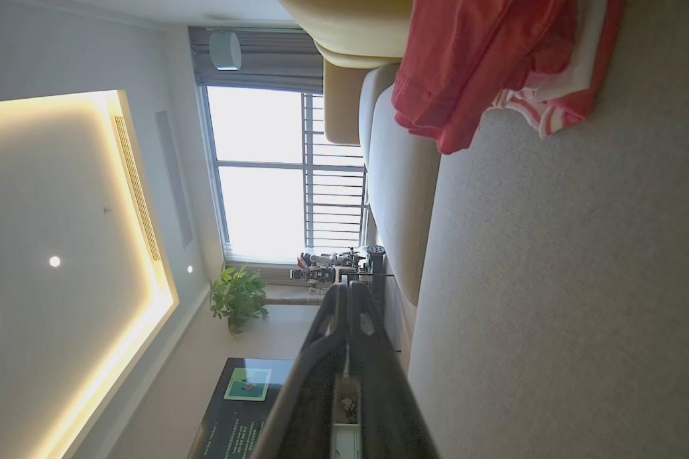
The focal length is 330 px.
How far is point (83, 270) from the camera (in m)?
2.231
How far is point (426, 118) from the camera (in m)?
0.198
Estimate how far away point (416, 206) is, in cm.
67.1
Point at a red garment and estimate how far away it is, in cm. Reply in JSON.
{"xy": [479, 42], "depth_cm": 16.7}
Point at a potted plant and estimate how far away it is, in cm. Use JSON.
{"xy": [238, 295], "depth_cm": 357.3}
